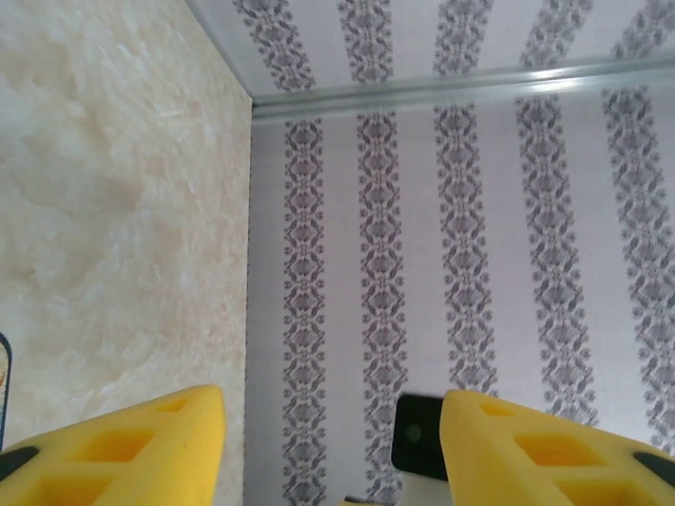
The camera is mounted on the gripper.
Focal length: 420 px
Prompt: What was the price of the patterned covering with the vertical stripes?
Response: The photo does not show its price, so this cannot be determined.

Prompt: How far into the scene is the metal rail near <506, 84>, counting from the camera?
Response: 68.9 centimeters

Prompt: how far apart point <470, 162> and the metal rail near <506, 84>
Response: 14.4 centimeters

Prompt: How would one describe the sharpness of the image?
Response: Somewhat soft and grainy

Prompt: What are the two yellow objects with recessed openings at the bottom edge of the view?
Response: They appear to be the fingers of the gripper.

